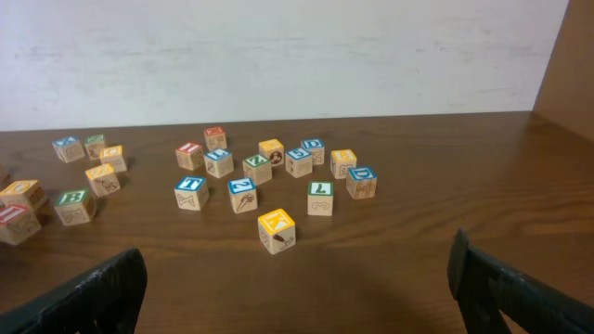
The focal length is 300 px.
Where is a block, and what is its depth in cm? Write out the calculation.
Pixel: (275, 223)
Edge pixels: (270, 213), (284, 249)
Apparent size = sqrt((284 - 270)^2 + (249 - 213)^2) = 39 px
Physical size: about 4.0 cm
Depth = focal length * physical size / apparent size = 300 * 4.0 / 39 = 30.8 cm
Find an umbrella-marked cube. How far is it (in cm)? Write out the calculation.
Pixel: (320, 190)
Edge pixels: (320, 181), (320, 214)
Apparent size = 214 - 181 = 33 px
Physical size: about 4.0 cm
Depth = focal length * physical size / apparent size = 300 * 4.0 / 33 = 36.4 cm
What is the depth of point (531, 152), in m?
0.490
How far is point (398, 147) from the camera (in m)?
0.514
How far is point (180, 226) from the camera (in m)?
0.352
